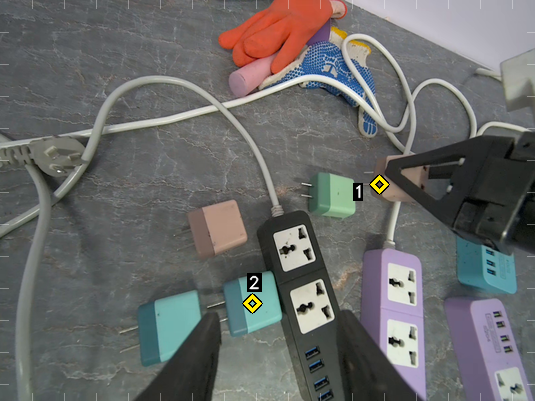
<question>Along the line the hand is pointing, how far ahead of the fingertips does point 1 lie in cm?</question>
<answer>16.0 centimeters from the fingertips.</answer>
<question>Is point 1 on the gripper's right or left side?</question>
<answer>Right, as far as I can tell.</answer>
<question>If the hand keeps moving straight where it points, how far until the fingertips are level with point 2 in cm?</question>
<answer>7.3 centimeters or so.</answer>
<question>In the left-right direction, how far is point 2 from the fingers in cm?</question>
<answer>Looks like 1.7 centimeters left.</answer>
